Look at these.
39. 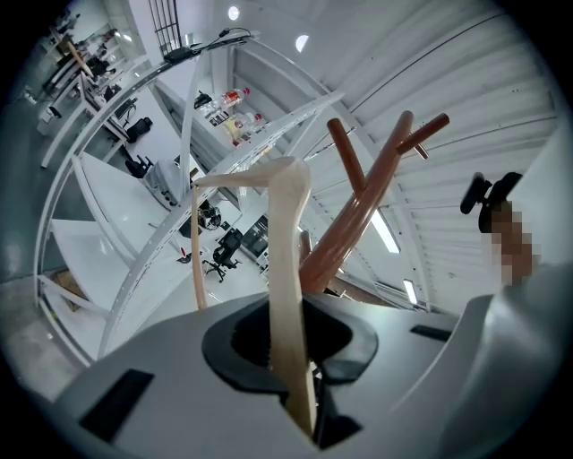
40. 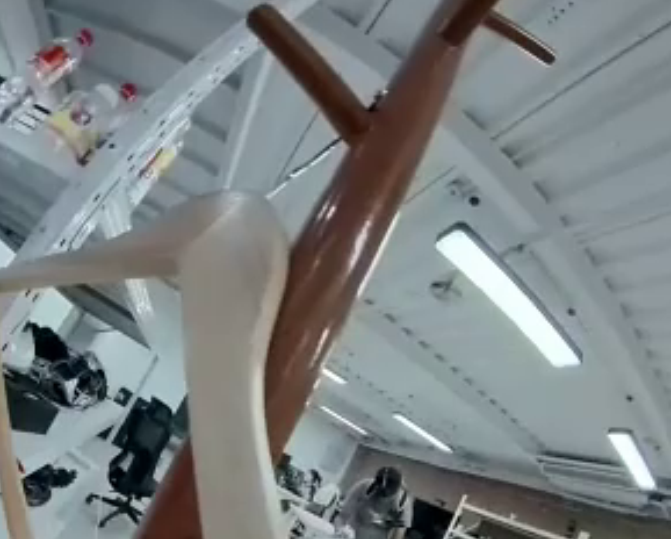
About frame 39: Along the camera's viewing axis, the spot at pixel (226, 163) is 0.3 metres out.
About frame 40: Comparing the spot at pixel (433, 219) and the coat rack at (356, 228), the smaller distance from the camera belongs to the coat rack at (356, 228).
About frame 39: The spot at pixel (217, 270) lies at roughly 2.9 metres from the camera.
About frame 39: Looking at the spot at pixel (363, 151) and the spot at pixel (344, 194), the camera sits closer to the spot at pixel (363, 151).
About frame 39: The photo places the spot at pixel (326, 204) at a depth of 3.1 metres.
